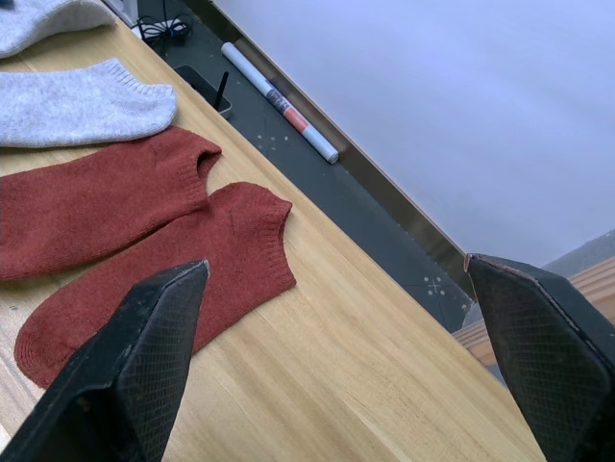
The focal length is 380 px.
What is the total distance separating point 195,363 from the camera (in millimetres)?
224

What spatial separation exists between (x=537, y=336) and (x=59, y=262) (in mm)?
260

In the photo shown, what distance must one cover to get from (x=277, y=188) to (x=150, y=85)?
15.8cm

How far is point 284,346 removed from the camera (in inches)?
9.66

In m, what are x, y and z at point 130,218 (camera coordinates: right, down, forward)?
(-0.127, -0.007, 0.268)

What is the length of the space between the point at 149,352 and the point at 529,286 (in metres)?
0.075

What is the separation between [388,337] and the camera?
273 millimetres

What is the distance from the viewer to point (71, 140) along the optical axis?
28.7 cm

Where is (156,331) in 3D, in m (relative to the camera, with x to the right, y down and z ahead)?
(-0.028, 0.019, 0.069)

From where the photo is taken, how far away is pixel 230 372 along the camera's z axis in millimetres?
227

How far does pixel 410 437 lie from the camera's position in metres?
0.240

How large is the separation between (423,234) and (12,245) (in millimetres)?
1151

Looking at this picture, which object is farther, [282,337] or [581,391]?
[282,337]

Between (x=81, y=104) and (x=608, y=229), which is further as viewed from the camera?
(x=608, y=229)

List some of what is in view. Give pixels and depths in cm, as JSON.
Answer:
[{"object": "red socks", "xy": [223, 255], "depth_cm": 26.7}]

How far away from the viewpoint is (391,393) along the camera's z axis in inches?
9.91

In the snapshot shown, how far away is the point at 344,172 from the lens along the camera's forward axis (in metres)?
1.319
